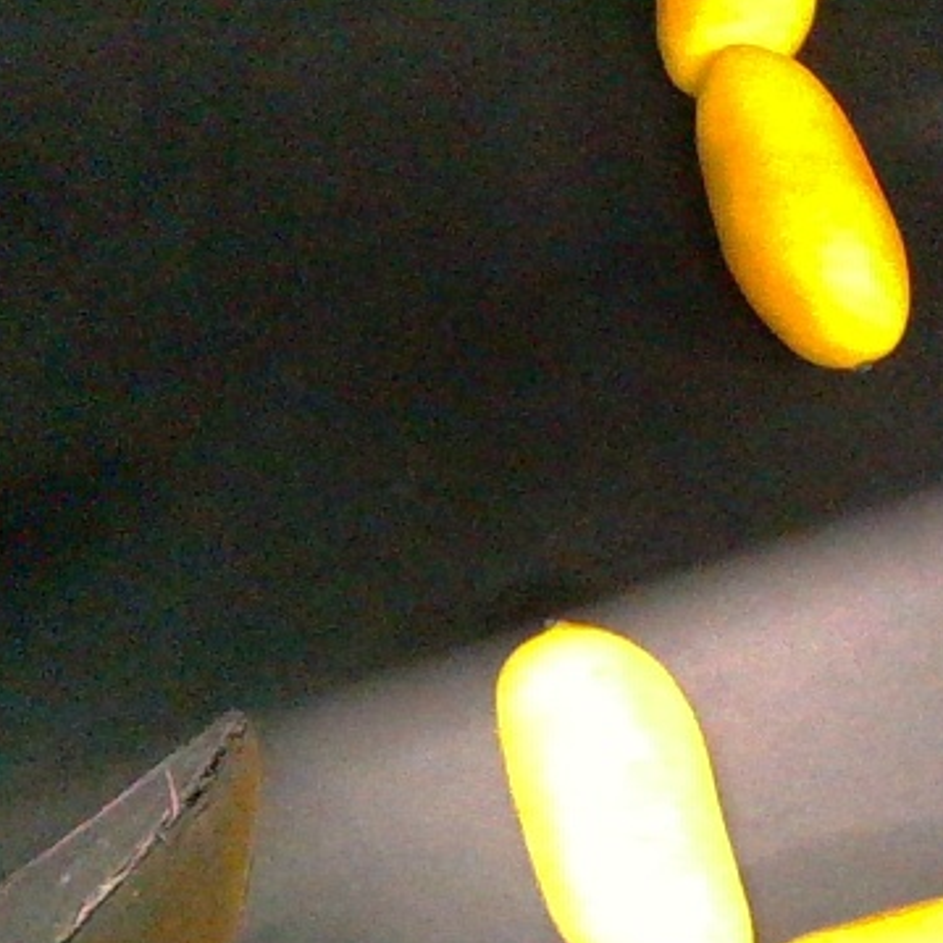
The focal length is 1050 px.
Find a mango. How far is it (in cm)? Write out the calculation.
Location: (621, 807)
Opposite edges: (524, 841), (717, 790)
Span in the image = sqrt((717 - 524)**2 + (841 - 790)**2) = 200 px
Physical span ~ 5.8 cm
Distance = focal length * physical span / span in the image = 1050 * 5.8 / 200 = 30.4 cm
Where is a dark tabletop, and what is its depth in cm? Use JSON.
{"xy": [156, 277], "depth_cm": 41.3}
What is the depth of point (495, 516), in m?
0.374
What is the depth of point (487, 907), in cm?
33.7
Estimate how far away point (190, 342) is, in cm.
40.4
